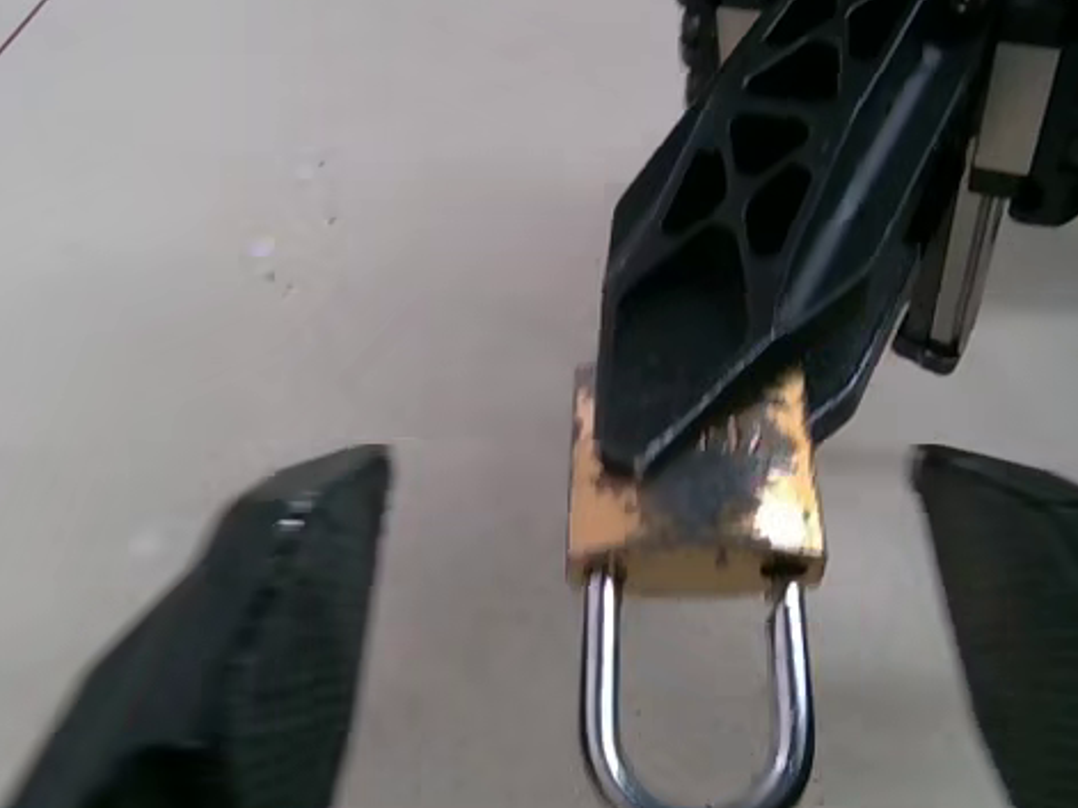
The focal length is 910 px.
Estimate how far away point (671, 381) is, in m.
0.089
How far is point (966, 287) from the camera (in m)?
0.139
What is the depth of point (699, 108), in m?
0.106
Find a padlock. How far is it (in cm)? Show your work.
Pixel: (722, 523)
Edge pixels: (585, 605), (804, 610)
Size in the image = √((804 − 585)² + (610 − 605)²) = 219 px
True size ≈ 2.1 cm
Depth = focal length × true size ÷ size in the image = 910 × 2.1 ÷ 219 = 8.7 cm
